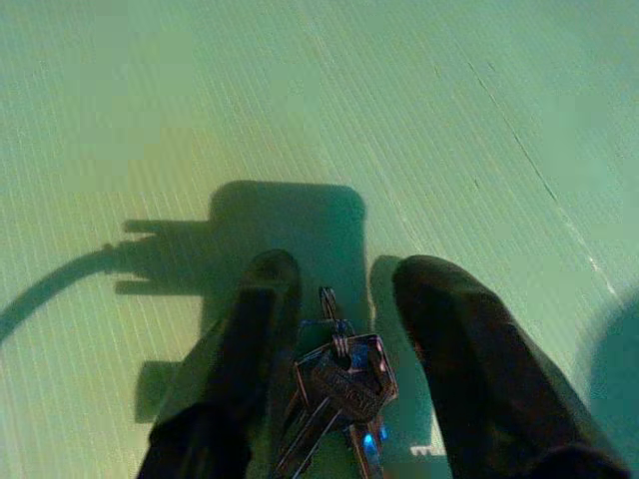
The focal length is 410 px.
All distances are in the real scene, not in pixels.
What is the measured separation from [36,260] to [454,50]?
15.4cm

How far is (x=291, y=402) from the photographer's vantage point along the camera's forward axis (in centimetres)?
10.1

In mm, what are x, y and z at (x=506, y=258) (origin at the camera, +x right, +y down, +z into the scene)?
(56, 6, 124)

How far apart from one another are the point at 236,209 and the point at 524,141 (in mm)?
100

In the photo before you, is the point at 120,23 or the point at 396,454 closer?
the point at 396,454

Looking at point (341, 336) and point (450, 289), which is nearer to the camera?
point (450, 289)

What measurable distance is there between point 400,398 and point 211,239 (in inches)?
2.68

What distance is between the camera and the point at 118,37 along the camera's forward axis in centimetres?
13.9

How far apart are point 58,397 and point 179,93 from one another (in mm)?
95

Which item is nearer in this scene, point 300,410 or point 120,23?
point 300,410

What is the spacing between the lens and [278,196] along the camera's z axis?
4.91 inches

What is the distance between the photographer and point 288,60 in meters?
0.14

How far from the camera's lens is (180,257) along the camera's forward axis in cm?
11.7

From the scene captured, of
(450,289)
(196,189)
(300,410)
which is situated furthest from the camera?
(196,189)

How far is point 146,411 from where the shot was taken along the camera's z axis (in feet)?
0.34

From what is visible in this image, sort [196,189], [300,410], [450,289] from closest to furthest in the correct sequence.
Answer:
[450,289], [300,410], [196,189]

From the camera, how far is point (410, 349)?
10.9 cm

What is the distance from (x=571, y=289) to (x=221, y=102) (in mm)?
125

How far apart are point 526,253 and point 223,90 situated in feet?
0.36

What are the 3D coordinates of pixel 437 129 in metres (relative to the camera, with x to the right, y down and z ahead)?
(0.039, -0.037, 0.137)

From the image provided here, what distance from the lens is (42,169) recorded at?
12.3cm

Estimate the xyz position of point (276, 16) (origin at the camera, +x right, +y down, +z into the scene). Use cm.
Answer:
(-1.7, -8.2, 14.8)

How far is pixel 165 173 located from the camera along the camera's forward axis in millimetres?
123
